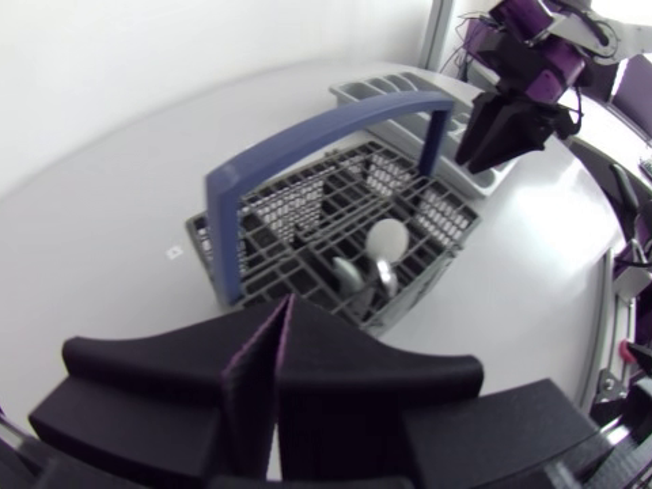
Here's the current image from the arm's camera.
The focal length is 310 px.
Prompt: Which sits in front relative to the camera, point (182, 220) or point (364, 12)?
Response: point (182, 220)

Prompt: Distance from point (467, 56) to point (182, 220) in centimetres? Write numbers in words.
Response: one hundred fifty-one centimetres

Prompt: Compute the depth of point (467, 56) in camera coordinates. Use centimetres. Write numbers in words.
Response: one hundred twenty centimetres

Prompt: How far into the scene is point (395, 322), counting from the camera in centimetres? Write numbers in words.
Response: thirty-one centimetres

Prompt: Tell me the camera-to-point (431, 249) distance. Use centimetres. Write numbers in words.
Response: twenty-four centimetres

